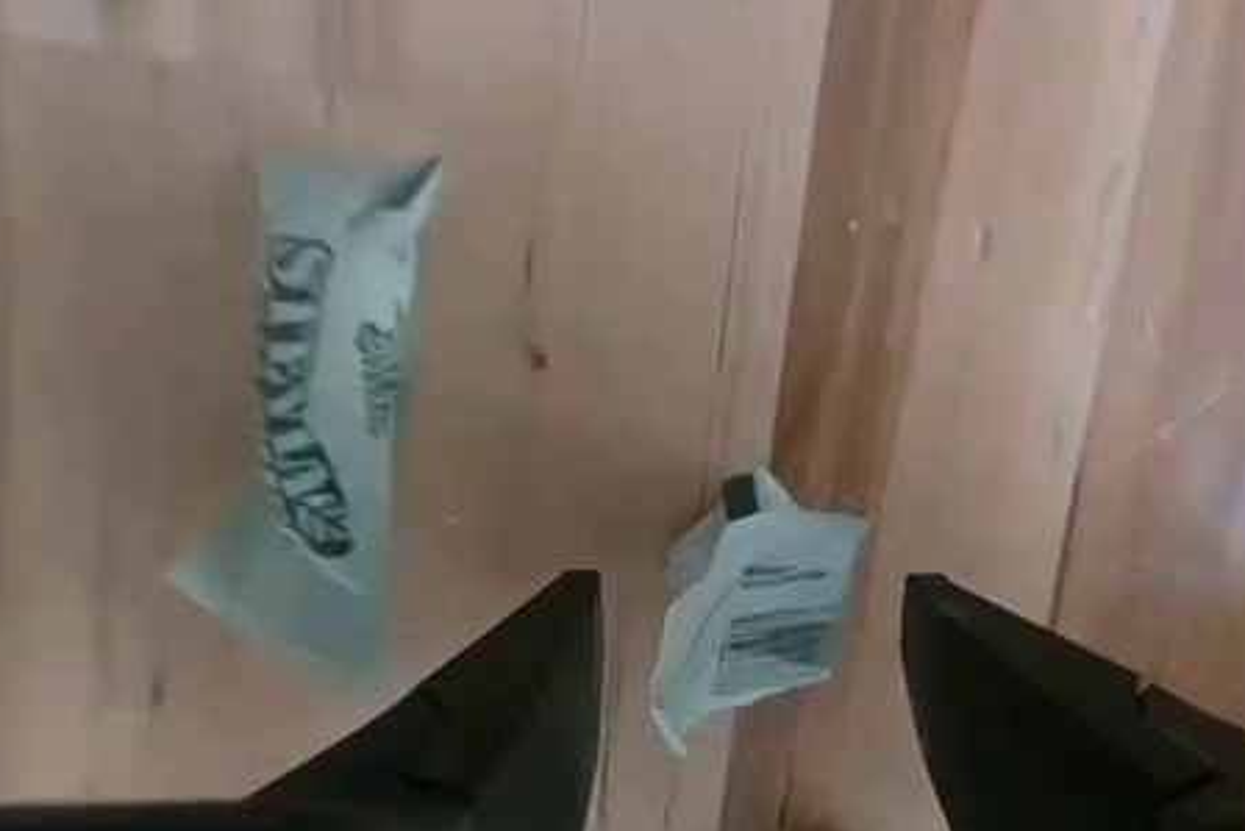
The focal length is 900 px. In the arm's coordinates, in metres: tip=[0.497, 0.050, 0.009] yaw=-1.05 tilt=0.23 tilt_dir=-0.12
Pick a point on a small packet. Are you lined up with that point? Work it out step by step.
Small packet: at (751, 598)
Where the gripper would land: (768, 606)
Error right in the picture ≈ -0.003 m
Error up in the picture ≈ 0.003 m
Picture right, in the arm's axes = (cos(yaw), sin(yaw)) = (cos(-1.05), sin(-1.05)) = (0.498, -0.867)
Picture up, in the arm's axes = (-sin(yaw), cos(yaw)) = (0.867, 0.498)
Move = error right · picture right + error up · picture up = -0.003 · (0.498, -0.867) + 0.003 · (0.867, 0.498) = (0.001, 0.004) m
New position = tip + move = (0.497, 0.050) + (0.001, 0.004) = (0.498, 0.054) m
Distance to move = √(0.001² + 0.004²) = 0.004 m
Lined up (within 0.02 m)? 0.004 < 0.02, so yes
